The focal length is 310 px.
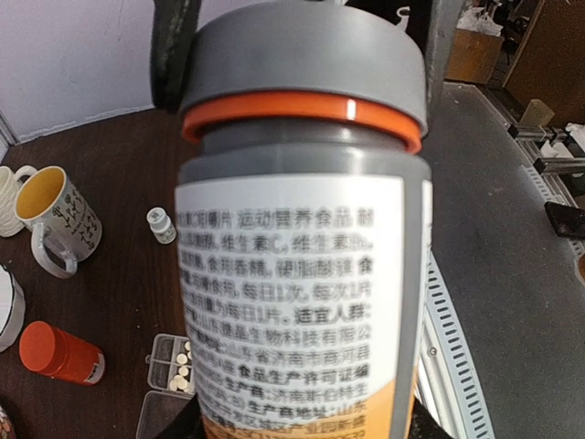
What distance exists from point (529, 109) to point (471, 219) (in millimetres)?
2324

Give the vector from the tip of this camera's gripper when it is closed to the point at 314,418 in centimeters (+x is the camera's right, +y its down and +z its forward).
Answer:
(0.1, -2.4, -5.2)

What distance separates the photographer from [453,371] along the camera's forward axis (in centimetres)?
32.2

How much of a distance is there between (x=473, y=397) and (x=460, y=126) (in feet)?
1.75

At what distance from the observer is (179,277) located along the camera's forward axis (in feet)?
1.22

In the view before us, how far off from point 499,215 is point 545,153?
32.8cm

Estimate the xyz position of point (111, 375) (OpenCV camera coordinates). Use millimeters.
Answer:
(-227, 176, 295)

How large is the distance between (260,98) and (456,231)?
463 millimetres

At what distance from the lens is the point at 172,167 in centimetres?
47.2

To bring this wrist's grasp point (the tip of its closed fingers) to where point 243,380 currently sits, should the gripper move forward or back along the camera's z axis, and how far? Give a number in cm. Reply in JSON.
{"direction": "back", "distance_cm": 5.0}

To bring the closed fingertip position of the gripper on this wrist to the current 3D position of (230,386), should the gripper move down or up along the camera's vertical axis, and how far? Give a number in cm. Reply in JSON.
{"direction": "up", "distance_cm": 2.8}

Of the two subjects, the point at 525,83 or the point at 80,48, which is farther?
the point at 525,83

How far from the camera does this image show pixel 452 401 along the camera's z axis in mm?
302

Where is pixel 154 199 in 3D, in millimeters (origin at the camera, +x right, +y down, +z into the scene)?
(-224, -45, 436)

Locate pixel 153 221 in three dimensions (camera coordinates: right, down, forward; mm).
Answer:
(-186, -9, 358)

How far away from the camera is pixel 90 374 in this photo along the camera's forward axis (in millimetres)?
266

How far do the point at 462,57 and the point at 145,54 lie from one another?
754mm

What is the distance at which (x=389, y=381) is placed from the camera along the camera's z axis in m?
0.04

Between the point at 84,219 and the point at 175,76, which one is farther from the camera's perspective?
the point at 84,219

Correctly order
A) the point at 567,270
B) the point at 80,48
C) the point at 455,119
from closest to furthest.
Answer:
the point at 567,270 → the point at 80,48 → the point at 455,119

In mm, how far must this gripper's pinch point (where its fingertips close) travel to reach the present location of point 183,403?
270

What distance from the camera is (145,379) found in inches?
11.77

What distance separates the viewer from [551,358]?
324 mm

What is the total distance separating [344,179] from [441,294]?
397 millimetres

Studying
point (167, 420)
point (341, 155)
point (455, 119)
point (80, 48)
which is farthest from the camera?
point (455, 119)

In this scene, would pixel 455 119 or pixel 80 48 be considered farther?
pixel 455 119

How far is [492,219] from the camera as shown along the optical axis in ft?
1.49
